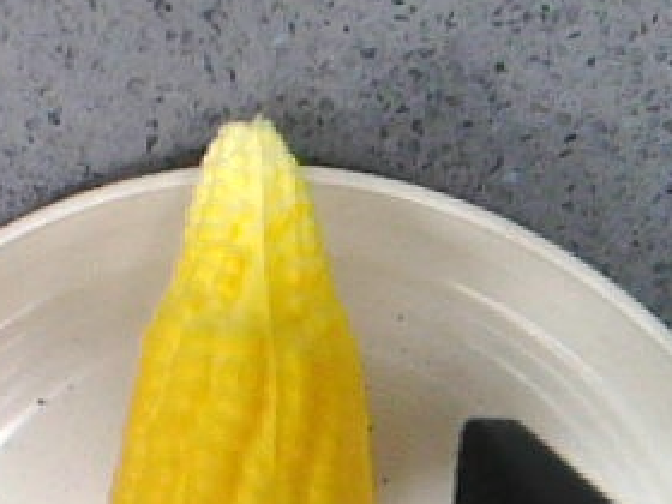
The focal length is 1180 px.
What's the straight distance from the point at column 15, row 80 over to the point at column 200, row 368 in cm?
~9.1 cm
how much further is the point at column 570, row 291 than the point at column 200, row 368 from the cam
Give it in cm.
~3.2 cm
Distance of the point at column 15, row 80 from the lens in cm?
~23.5 cm
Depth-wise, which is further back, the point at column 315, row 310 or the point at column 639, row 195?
The point at column 639, row 195
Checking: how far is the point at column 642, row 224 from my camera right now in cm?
~23.7 cm
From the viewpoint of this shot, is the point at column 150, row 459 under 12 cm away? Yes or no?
No
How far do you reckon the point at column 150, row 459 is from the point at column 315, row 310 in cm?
~3.4 cm
